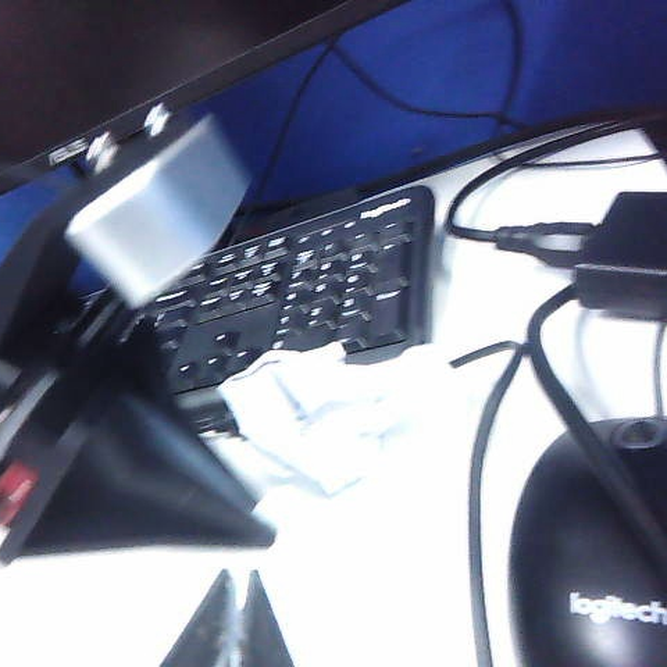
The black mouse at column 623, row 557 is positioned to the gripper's right.
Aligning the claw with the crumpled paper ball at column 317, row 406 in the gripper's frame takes 0.014 metres to the right and 0.066 metres down.
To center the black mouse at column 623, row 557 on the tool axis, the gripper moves 0.084 metres to the right and 0.041 metres down.
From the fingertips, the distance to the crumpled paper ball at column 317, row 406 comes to 0.142 metres.
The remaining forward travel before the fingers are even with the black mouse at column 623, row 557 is 0.038 metres.
